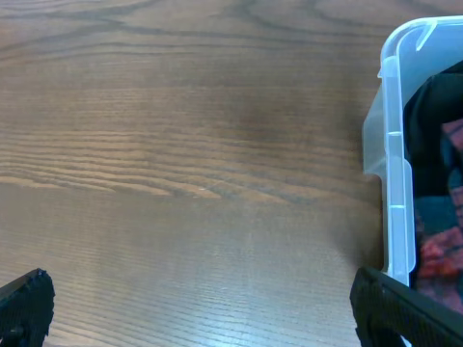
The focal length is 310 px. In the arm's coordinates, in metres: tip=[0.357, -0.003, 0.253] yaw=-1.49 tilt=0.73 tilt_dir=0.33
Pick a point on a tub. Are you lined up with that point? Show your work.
Tub: at (394, 173)
Where the gripper would land if lowered straight down: (244, 262)
Gap right in the image ≈ 0.109 m
Gap up in the image ≈ 0.061 m
Image right, in the arm's axes = (cos(yaw), sin(yaw)) = (cos(-1.49), sin(-1.49)) = (0.081, -0.997)
Image up, in the arm's axes = (-sin(yaw), cos(yaw)) = (0.997, 0.081)
Move = gap right × image right + gap up × image up = 0.109 × (0.081, -0.997) + 0.061 × (0.997, 0.081) = (0.070, -0.104) m
New position = tip + move = (0.357, -0.003) + (0.070, -0.104) = (0.427, -0.107) m
Distance to move = √(0.070² + (-0.104)²) = 0.125 m
Lined up (within 0.02 m)? 0.125 ≥ 0.02, so no
